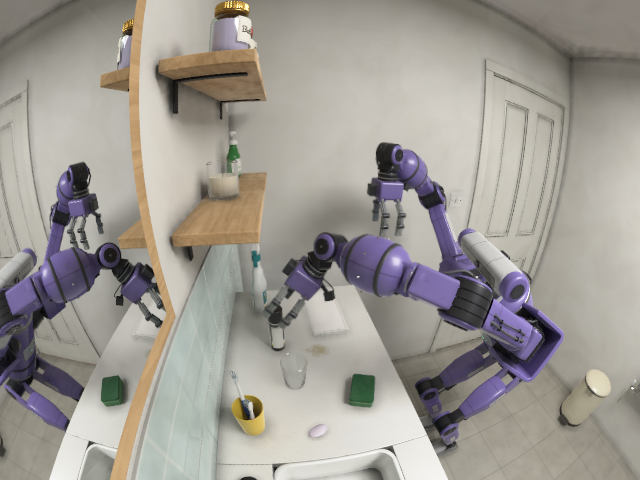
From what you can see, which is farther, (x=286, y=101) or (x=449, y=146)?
(x=449, y=146)

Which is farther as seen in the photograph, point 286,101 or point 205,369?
point 286,101

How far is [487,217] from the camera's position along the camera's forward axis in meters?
1.43

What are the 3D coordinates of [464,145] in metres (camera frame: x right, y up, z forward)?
(0.767, 0.501, 1.220)

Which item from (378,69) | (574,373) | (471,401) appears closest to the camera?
(471,401)

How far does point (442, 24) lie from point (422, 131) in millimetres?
609

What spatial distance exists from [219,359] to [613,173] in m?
2.38

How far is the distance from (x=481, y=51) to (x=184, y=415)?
6.070ft

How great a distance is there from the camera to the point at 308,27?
892mm

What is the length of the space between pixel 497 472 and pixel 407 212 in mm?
1619

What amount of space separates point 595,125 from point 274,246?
229.9 cm

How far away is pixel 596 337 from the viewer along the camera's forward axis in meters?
1.08

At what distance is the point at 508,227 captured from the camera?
150.2 centimetres

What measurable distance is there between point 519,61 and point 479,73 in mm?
401

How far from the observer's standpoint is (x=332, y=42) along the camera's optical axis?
3.070ft

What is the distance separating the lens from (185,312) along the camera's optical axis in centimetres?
46.7

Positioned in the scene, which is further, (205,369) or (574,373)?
(574,373)

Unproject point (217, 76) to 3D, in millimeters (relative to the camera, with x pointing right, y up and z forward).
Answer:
(-181, 289, 389)

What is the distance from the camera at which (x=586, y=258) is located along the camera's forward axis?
1243mm

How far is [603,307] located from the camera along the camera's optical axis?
3.474 ft

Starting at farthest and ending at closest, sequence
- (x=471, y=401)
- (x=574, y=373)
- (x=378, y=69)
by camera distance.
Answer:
(x=574, y=373) > (x=378, y=69) > (x=471, y=401)

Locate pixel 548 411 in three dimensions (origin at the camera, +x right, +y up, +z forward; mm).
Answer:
(1615, -1212, 1117)

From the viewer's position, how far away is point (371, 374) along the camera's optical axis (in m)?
0.73
